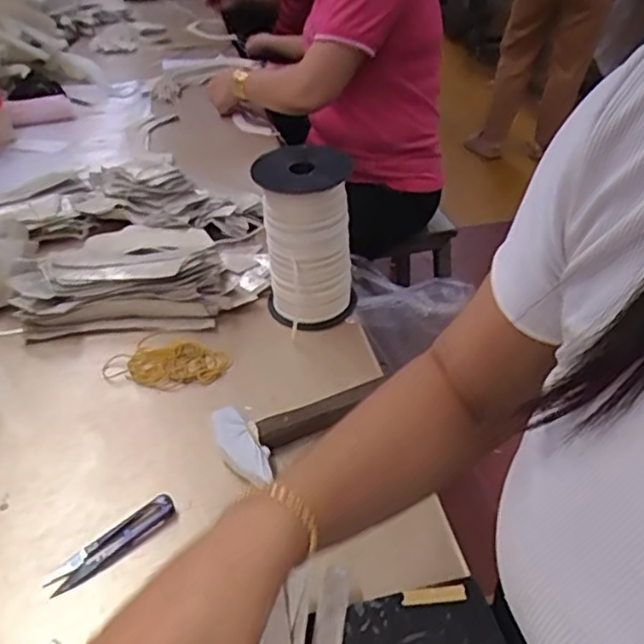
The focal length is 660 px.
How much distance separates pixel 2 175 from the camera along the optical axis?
1036 millimetres

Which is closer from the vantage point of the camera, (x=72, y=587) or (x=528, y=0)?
(x=72, y=587)

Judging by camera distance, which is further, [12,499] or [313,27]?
[313,27]

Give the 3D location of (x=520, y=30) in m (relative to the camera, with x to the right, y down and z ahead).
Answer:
(0.771, -1.131, 2.549)

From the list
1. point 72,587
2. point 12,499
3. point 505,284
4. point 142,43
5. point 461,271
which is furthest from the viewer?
point 142,43

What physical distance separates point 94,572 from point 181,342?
10.41 inches

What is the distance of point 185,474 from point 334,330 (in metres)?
0.228

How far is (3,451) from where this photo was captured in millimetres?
565

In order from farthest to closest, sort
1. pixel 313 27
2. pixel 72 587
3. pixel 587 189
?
pixel 313 27 → pixel 72 587 → pixel 587 189

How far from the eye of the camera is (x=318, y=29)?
3.551ft

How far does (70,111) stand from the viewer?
4.110 feet

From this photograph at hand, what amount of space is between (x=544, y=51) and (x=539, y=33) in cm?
7.8

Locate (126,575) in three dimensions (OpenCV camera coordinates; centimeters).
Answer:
(-13.8, 17.9, 46.6)

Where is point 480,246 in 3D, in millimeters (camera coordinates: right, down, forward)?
(327, -155, 1352)

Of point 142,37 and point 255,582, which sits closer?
point 255,582

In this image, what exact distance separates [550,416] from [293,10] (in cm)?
163.7

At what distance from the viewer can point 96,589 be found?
45.5 centimetres

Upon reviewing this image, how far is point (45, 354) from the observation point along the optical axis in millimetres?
676

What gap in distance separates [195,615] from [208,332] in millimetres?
433

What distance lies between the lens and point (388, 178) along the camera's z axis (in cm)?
120.1

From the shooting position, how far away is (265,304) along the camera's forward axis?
72.9 cm

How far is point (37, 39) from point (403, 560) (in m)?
1.412

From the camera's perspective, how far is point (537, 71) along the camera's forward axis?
104.37 inches
